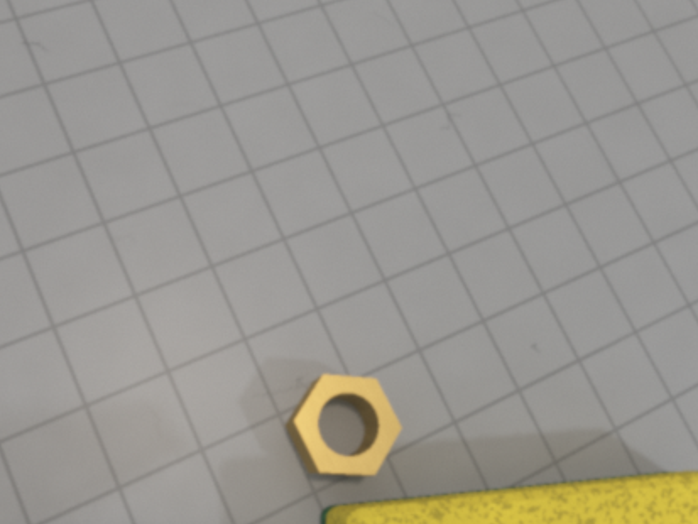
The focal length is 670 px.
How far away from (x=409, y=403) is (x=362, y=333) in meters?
0.025

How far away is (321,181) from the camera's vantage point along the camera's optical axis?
0.694 ft

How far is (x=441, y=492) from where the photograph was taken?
0.624 ft

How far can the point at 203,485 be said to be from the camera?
0.173 metres

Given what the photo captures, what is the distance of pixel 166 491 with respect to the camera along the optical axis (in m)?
0.170

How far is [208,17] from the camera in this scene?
0.219 metres

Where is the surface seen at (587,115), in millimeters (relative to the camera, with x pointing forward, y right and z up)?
(247, 82, 50)

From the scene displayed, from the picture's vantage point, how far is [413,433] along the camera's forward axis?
0.635 ft

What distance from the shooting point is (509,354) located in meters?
0.210

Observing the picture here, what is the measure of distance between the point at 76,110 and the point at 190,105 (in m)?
0.034

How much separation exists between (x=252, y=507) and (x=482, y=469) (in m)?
0.068

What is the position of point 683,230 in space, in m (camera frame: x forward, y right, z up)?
(0.242, 0.114, 0.010)

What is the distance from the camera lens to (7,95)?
0.193m

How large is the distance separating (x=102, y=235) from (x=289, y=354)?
0.064 m
